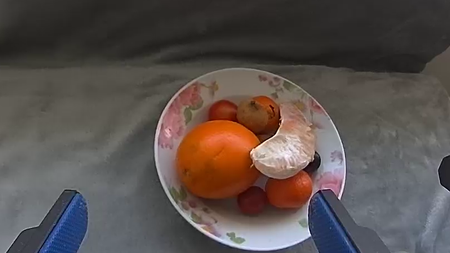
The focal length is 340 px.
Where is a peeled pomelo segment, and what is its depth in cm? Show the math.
Position in the image: (286, 148)
Edge pixels: (273, 136), (312, 161)
Size in pixels = √((312 - 273)² + (161 - 136)²) = 46 px
Physical size ≈ 3.8 cm
Distance = focal length × physical size / size in pixels = 340 × 3.8 / 46 = 28.1 cm
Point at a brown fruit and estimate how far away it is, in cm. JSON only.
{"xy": [254, 113], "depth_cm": 29.2}
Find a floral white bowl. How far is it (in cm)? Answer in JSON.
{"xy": [174, 122], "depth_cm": 30.9}
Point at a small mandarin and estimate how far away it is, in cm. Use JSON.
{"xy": [288, 189], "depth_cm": 27.1}
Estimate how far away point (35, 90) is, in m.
0.327
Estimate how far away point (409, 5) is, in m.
0.349
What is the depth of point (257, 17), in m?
0.362
